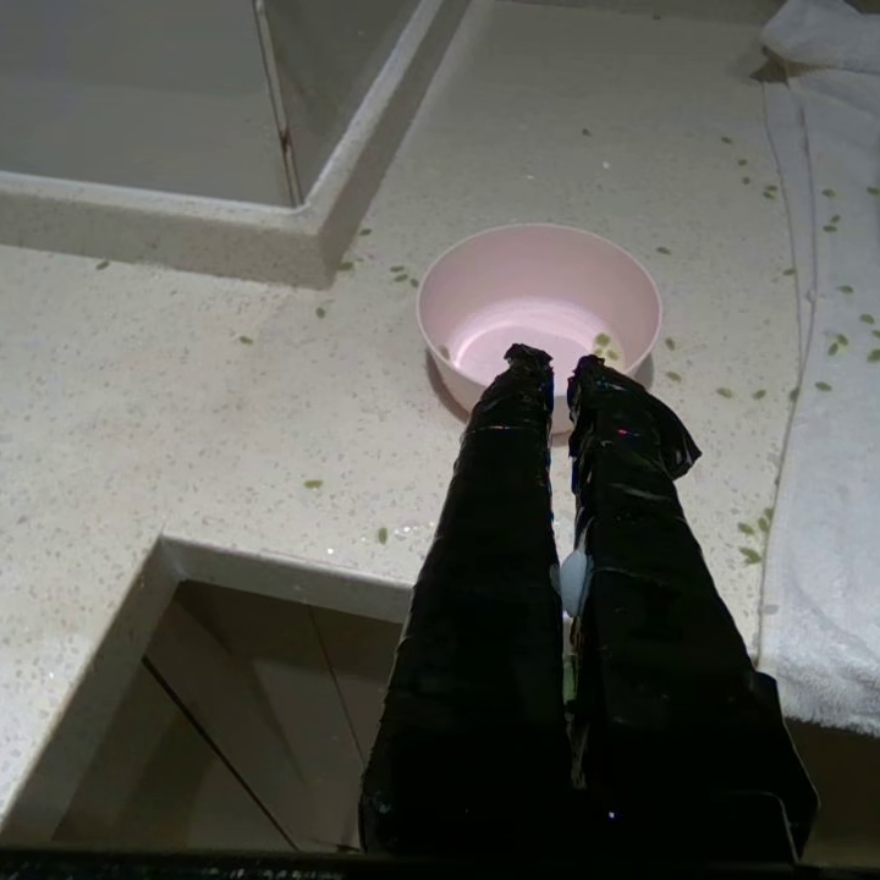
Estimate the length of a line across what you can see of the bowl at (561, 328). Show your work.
Real span ≈ 12.6 cm
Opposite edges: (418, 297), (651, 348)
Span in the image = sqrt((651 - 418)^2 + (348 - 297)^2) = 239 px
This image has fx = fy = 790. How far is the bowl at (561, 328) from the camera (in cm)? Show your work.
Depth = focal length * real span / span in the image = 790 * 12.6 / 239 = 41.6 cm
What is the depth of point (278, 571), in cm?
36.1
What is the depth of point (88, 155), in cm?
44.2
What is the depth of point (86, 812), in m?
0.34
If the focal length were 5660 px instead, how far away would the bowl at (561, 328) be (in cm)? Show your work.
Depth = focal length * real span / span in the image = 5660 * 12.6 / 239 = 298.4 cm
